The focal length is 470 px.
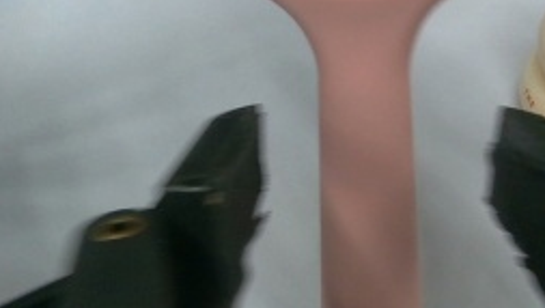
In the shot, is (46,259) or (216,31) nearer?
(46,259)

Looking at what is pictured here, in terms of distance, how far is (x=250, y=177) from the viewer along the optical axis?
8.8 centimetres

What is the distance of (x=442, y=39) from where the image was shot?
0.29 meters

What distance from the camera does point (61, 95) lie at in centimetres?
29.5

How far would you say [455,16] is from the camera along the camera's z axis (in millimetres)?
301

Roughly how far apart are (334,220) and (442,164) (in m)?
0.13

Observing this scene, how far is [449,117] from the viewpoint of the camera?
0.25m

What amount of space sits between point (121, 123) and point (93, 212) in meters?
0.06

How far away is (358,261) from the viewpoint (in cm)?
12.2

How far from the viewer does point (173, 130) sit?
26.9cm

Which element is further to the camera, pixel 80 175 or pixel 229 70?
pixel 229 70

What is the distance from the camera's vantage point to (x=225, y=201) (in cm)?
7.4

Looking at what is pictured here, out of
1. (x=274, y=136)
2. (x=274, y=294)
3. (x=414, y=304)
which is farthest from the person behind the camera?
(x=274, y=136)

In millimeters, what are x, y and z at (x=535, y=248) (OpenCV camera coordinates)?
(46, 17, 78)

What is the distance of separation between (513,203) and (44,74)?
29.8cm

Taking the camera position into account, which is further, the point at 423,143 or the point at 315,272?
the point at 423,143

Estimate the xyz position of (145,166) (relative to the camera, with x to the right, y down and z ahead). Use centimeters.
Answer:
(-6.5, 0.6, 25.7)

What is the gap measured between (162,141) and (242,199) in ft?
0.62

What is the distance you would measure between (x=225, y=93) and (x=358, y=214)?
0.18m

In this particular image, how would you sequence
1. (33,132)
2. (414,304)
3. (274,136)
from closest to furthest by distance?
1. (414,304)
2. (274,136)
3. (33,132)

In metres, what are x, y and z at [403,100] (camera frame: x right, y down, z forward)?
(0.031, -0.013, 0.107)

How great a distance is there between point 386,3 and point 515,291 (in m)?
0.16

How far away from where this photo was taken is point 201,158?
3.21 inches
